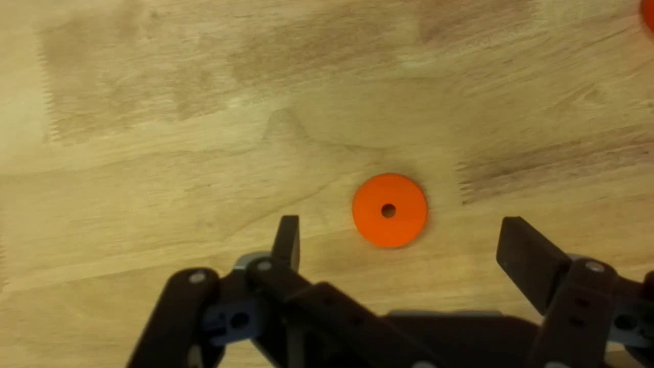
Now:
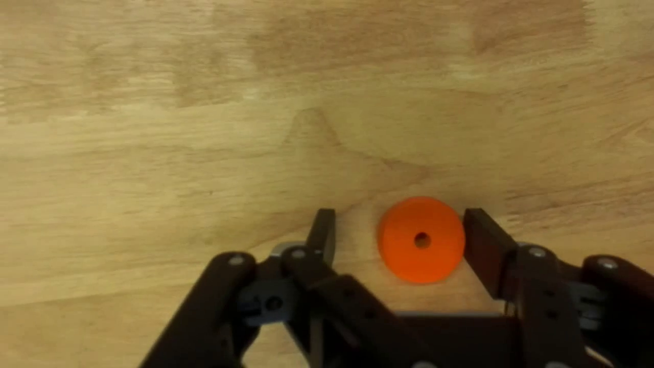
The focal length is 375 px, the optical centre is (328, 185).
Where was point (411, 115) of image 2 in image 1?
[366, 105]
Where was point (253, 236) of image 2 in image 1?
[244, 217]
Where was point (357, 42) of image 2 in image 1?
[316, 48]
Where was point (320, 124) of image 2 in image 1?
[290, 121]
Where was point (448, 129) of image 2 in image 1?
[401, 113]
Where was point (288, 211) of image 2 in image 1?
[270, 195]
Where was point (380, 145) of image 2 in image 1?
[342, 133]
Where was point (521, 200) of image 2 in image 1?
[473, 170]
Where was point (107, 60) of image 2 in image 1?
[125, 89]
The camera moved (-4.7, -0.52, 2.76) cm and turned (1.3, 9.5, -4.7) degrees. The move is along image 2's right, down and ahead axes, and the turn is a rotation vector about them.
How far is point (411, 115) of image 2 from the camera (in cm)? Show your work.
Match in image 1: (366, 105)
Lens distortion: small
Without the rotation = (366, 105) rotated by (-1.3, -9.5, 4.7) degrees = (310, 115)
Disparity in x = 310 - 411 = -101 px
Pixels from centre = 310 - 328 = -18 px
Depth = (focal length · move right - pixels from centre · move ahead) / disparity = (375 · (-4.7) - (-18) · 2.76) / (-101) = (-1762.5 - (-49.68)) / (-101) = -1712.82 / (-101) = 17.0 cm
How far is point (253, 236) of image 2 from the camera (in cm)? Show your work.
Match in image 1: (244, 217)
Lens distortion: small
Without the rotation = (244, 217) rotated by (-1.3, -9.5, 4.7) degrees = (172, 218)
Disparity in x = 172 - 253 = -81 px
Pixels from centre = 172 - 328 = -156 px
Depth = (focal length · move right - pixels from centre · move ahead) / disparity = (375 · (-4.7) - (-156) · 2.76) / (-81) = (-1762.5 - (-430.56)) / (-81) = -1331.94 / (-81) = 16.4 cm
